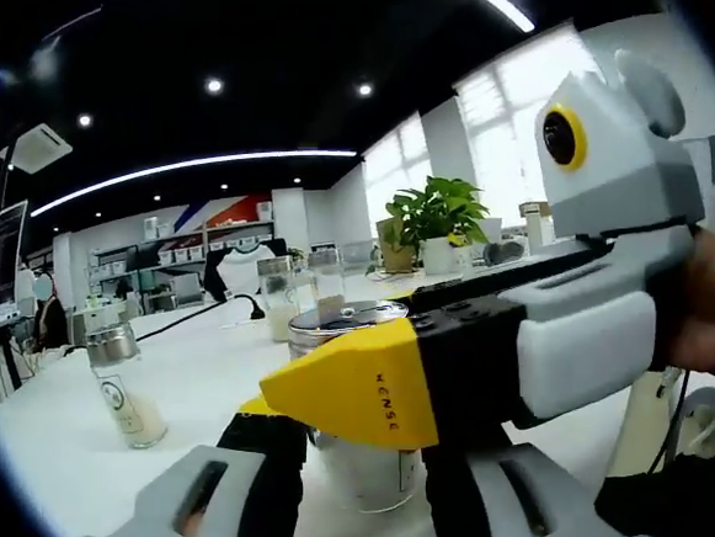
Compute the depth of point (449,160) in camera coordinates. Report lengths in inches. approx. 103.6 in
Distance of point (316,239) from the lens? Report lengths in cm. approx. 543.8 cm
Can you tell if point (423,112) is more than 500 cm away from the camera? no
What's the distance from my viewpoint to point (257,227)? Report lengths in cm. approx. 491.7 cm
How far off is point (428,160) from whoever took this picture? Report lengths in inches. approx. 116.1 in
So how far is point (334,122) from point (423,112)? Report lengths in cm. approx. 141.6 cm
